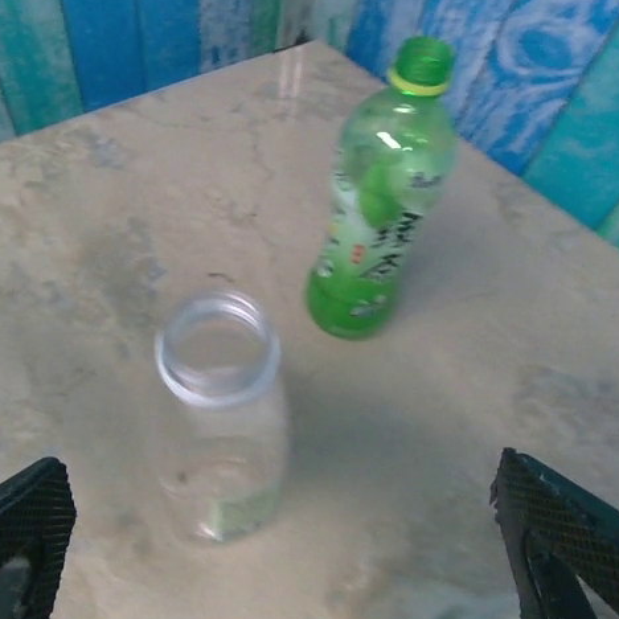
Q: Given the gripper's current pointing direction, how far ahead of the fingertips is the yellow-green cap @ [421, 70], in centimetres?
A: 20.4 centimetres
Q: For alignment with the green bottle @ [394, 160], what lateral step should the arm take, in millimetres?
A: 58 millimetres to the right
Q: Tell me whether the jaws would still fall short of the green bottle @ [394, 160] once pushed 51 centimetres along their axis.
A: No
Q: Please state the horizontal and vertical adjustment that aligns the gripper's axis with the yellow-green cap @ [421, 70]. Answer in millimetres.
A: 66 millimetres to the right / 59 millimetres up
